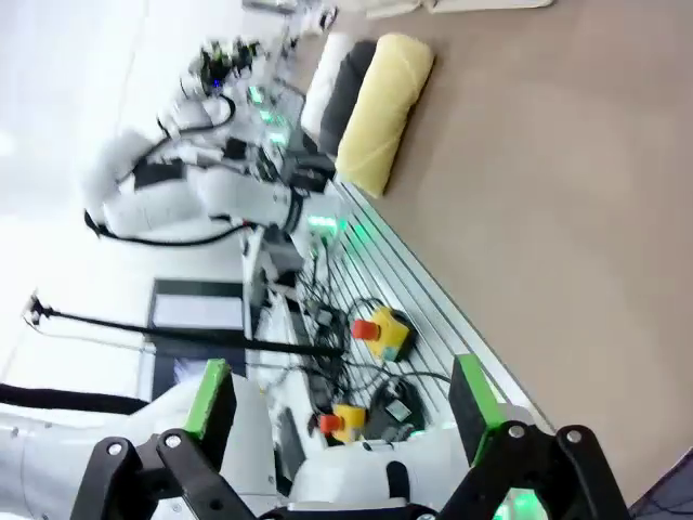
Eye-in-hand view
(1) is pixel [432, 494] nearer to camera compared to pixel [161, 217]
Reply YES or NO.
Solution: YES.
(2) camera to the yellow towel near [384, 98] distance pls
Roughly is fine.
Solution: About 48 centimeters.
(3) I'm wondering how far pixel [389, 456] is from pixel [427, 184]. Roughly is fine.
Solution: About 32 centimeters.
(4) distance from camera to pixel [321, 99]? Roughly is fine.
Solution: About 75 centimeters.
